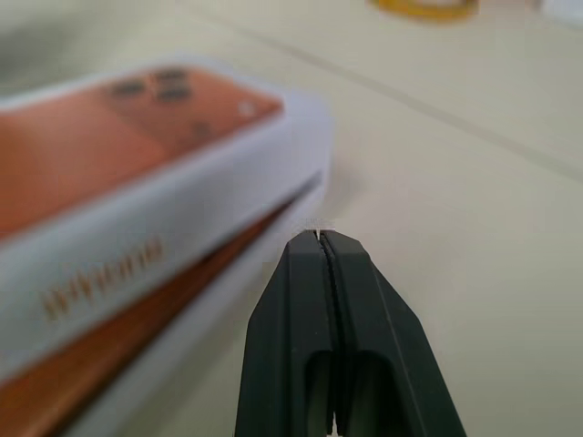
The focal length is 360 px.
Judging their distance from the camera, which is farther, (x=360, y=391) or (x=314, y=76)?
(x=314, y=76)

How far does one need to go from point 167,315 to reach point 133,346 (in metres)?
0.012

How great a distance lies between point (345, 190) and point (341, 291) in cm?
10.0

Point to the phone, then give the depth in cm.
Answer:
(91,364), 8.8 cm

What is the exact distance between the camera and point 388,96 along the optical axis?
21.7cm

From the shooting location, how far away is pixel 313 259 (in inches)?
3.00

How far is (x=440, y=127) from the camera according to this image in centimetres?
20.4

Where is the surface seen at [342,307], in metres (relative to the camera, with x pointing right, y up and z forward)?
(0.010, -0.016, 0.066)

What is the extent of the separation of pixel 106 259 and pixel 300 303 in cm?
5.3

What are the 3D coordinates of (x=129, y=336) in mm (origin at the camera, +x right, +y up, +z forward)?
(-41, -31, 93)

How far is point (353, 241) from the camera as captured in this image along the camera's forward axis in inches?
3.32

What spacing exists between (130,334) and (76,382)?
0.016 meters

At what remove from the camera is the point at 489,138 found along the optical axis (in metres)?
0.202

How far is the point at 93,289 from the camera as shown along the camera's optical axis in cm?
8.7

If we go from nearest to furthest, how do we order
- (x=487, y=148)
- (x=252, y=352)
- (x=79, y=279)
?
(x=252, y=352), (x=79, y=279), (x=487, y=148)

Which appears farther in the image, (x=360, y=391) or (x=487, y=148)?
(x=487, y=148)

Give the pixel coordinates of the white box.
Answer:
(170, 335)

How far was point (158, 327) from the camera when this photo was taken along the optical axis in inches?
3.86

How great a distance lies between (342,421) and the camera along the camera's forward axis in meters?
0.065
